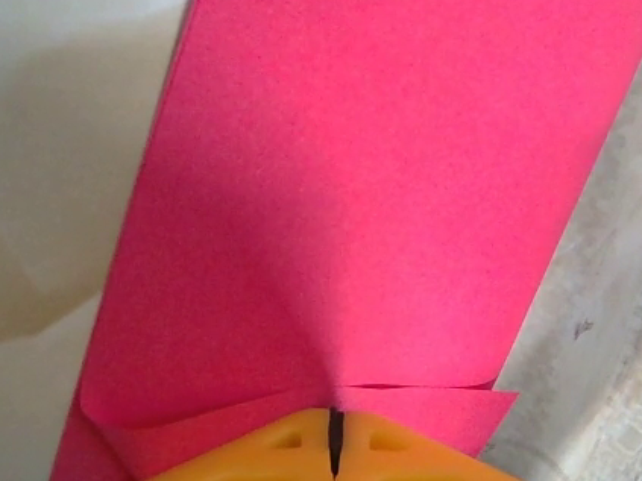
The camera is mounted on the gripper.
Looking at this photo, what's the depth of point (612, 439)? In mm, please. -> around 267 millimeters
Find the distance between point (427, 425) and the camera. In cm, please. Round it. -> around 12 centimeters
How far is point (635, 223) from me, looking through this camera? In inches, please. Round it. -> around 7 inches
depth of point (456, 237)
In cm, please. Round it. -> around 10 centimeters
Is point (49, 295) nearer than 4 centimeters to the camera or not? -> no
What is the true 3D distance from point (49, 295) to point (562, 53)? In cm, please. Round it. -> around 10 centimeters
